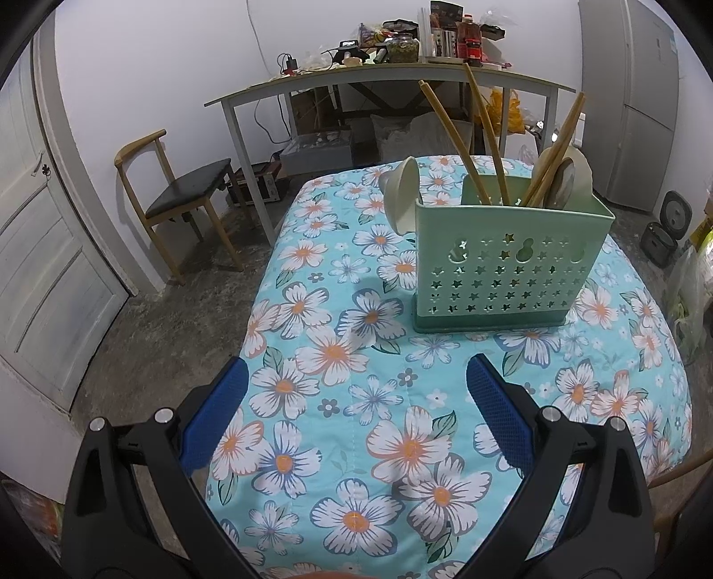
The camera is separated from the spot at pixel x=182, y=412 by 0.065 meters.
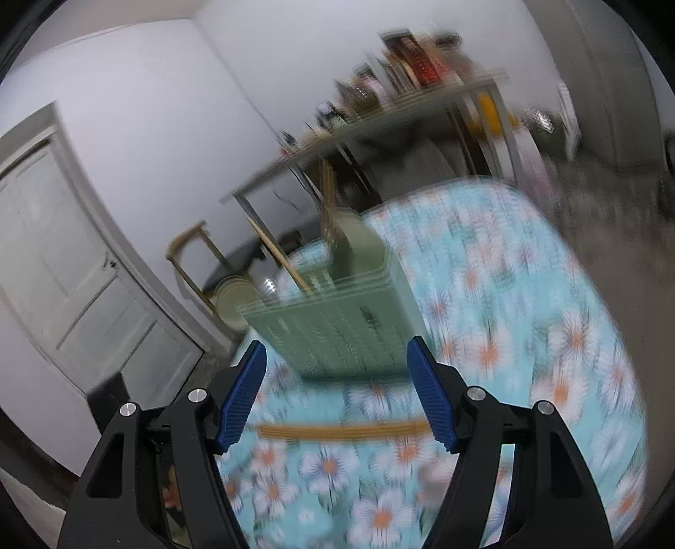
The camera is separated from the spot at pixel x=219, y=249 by 1.561 meters.
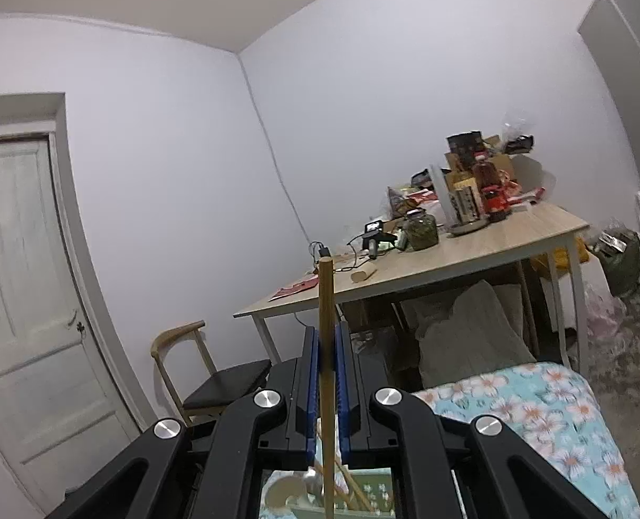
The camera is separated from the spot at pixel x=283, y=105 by 2.430 meters.
